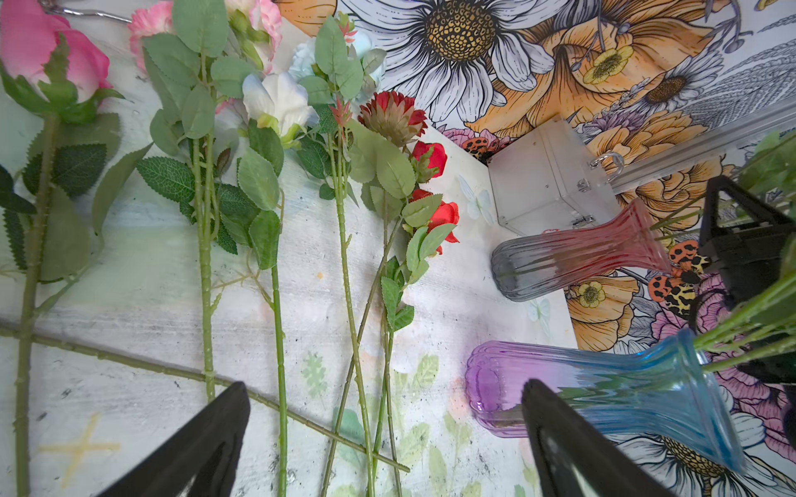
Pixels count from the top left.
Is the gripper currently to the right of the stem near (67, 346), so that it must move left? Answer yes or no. Yes.
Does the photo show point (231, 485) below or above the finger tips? Below.
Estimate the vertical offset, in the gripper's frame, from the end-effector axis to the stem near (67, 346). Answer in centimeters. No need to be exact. 3 cm down.
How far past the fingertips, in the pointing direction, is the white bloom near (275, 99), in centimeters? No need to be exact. About 21 cm.
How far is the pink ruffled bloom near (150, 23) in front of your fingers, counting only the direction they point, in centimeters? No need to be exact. About 19 cm.
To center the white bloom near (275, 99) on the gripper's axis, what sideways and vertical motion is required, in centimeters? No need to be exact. 10 cm to the left, 8 cm up.
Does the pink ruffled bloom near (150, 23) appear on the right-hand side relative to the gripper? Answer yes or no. No.
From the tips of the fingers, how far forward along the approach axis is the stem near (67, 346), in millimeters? About 54 mm.
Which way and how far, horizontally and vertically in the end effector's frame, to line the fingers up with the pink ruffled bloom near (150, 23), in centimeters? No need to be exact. 18 cm to the left, 13 cm up.
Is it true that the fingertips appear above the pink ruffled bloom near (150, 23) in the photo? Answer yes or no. No.
